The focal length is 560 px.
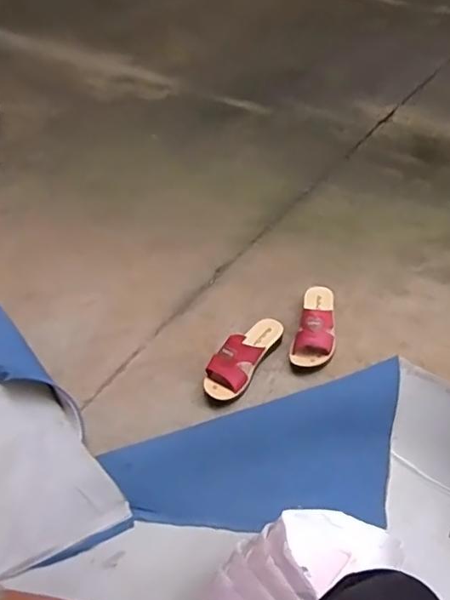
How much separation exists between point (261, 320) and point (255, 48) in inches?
62.73

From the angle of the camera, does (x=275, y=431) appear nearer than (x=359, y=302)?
Yes

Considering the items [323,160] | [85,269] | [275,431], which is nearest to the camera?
[275,431]

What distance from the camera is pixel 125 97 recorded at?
2113mm

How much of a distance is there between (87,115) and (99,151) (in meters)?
0.226

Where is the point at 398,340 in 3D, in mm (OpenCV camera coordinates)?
(372, 90, 1175)

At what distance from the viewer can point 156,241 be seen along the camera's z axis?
4.990ft

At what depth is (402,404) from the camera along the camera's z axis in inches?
40.10

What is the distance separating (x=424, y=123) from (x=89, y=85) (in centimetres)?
118.4

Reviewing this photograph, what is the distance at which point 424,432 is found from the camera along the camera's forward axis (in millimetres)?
977

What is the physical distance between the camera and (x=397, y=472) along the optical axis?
95.4 cm

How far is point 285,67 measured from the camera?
2.296 meters

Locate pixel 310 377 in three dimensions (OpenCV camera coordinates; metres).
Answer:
(0.179, 0.164, 1.135)

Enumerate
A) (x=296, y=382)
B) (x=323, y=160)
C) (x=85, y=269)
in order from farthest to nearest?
(x=323, y=160)
(x=85, y=269)
(x=296, y=382)

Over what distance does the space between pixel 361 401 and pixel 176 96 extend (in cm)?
147.8

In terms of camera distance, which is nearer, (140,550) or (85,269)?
(140,550)

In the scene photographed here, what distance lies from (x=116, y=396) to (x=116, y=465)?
0.182m

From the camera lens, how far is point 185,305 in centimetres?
131.0

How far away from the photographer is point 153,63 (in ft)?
7.538

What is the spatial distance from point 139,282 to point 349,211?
563 mm

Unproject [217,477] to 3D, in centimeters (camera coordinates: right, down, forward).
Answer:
(-1.2, 32.1, 97.7)

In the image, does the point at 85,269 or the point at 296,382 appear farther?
the point at 85,269

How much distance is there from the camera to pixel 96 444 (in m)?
1.017
